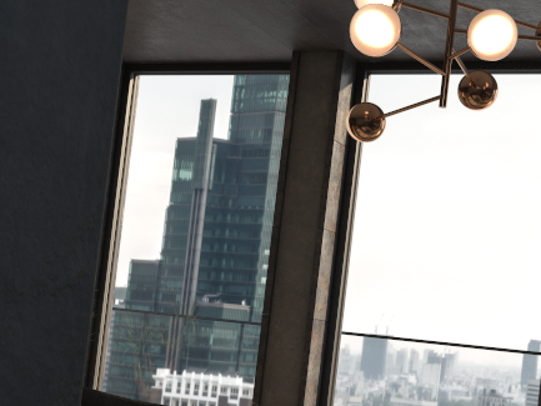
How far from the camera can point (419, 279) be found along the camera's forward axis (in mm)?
7299

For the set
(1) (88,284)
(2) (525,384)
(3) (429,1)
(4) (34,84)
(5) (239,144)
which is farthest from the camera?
(5) (239,144)

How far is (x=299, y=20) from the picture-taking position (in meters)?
6.95

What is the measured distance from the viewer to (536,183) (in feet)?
23.2

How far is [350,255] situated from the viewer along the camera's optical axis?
7542 mm

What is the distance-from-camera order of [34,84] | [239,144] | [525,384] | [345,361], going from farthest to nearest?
[239,144] → [345,361] → [525,384] → [34,84]

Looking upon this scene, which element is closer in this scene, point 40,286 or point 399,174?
point 40,286

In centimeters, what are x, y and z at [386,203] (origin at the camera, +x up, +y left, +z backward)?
(0, -79, -749)

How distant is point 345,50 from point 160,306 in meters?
2.30

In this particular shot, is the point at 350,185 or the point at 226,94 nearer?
the point at 350,185

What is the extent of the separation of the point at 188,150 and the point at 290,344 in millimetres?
1772

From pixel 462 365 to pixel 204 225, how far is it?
219cm

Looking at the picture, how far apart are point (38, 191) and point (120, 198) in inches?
305

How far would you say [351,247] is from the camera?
24.8ft

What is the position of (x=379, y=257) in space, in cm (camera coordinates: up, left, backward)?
(-37, -73, -745)

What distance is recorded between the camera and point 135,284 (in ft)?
27.1

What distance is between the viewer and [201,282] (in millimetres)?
8010

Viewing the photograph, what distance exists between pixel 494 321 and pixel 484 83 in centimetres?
227

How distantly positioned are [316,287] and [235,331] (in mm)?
853

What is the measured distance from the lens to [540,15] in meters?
6.31

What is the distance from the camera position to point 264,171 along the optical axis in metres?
7.94

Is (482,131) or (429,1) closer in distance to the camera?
(429,1)

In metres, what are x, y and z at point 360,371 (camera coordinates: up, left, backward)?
(-1.14, -0.61, -7.37)
